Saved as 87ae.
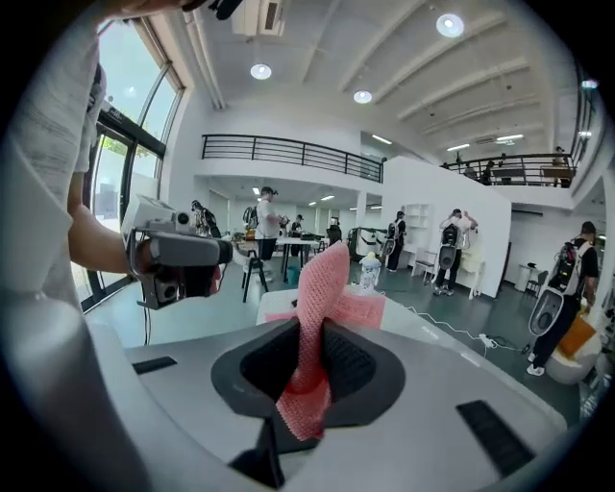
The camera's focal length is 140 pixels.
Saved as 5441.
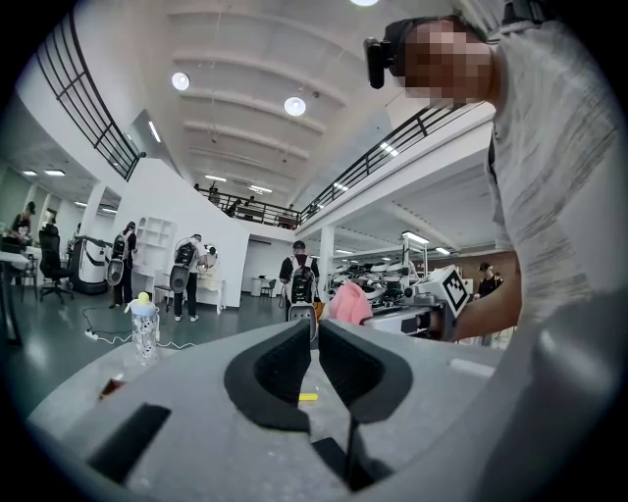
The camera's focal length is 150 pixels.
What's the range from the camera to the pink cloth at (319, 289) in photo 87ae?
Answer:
approximately 10 centimeters
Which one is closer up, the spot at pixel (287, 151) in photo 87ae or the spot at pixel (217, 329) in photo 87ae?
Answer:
the spot at pixel (217, 329) in photo 87ae
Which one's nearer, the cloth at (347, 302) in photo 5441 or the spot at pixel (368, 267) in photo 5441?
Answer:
the cloth at (347, 302) in photo 5441
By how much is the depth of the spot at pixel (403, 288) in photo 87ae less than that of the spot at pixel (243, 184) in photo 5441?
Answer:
343 centimeters
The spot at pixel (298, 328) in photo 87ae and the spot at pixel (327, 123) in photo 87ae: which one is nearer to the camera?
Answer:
the spot at pixel (298, 328) in photo 87ae
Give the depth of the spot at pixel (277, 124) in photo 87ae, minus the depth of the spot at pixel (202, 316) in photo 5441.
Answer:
118 centimeters
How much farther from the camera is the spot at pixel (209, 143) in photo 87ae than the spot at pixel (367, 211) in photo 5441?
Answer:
45 centimeters
